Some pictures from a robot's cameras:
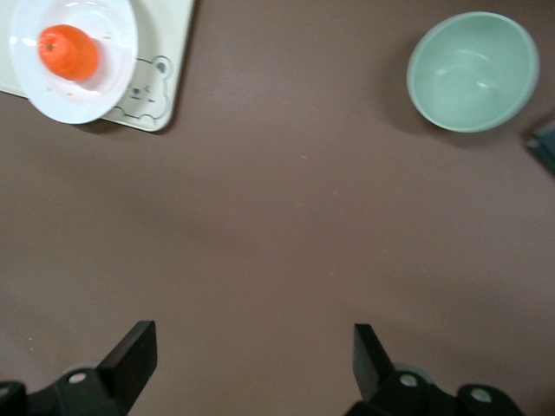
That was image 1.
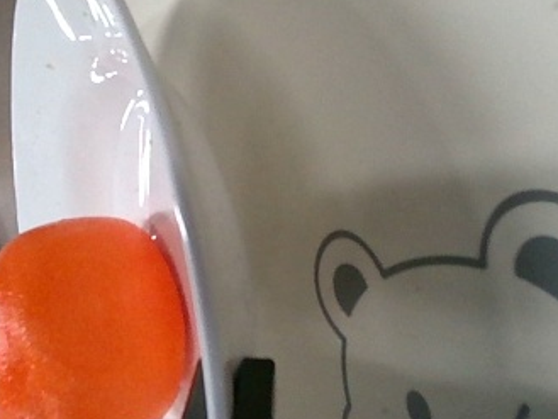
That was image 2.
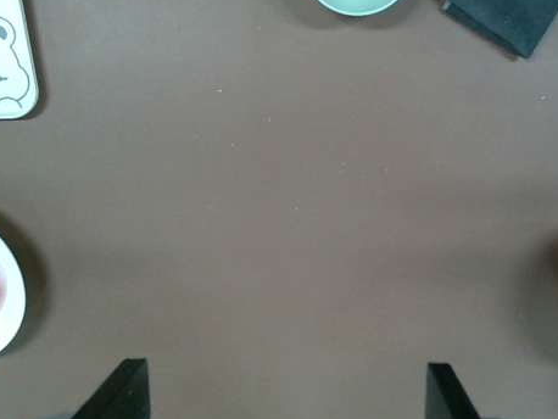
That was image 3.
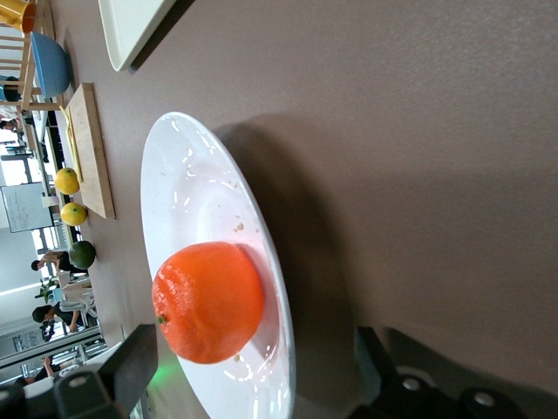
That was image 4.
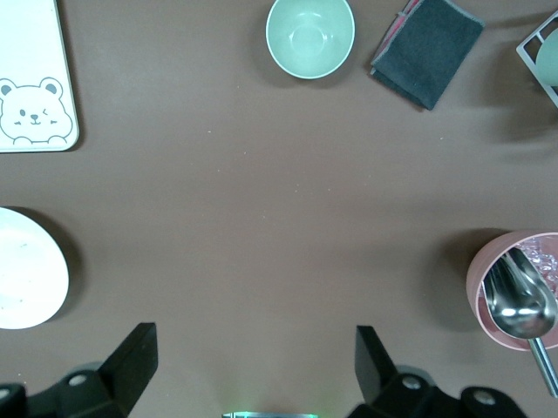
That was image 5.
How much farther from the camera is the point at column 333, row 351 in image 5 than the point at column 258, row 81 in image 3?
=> 95 millimeters
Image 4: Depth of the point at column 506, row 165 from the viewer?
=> around 100 millimeters
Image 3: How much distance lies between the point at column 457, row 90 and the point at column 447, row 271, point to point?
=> around 221 millimeters
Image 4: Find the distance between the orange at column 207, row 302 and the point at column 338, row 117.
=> around 118 millimeters
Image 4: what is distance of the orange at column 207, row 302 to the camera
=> around 185 millimeters
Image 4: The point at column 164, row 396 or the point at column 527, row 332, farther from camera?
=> the point at column 164, row 396
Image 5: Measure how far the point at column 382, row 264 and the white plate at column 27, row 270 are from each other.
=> around 624 millimeters
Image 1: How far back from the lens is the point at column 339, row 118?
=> around 441 millimeters
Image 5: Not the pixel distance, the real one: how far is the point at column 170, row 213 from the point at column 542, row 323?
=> around 621 millimeters
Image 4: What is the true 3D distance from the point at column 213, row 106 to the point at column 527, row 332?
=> around 218 millimeters
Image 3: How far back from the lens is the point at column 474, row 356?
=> around 604 millimeters
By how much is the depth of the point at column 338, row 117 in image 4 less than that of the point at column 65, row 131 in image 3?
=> 430 millimeters
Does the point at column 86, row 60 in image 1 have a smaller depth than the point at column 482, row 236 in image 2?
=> nope
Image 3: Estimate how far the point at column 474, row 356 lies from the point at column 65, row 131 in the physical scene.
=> around 587 millimeters
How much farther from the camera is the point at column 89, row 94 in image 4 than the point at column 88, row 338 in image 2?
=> 403 millimeters
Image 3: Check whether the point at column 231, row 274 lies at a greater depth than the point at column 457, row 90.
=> yep
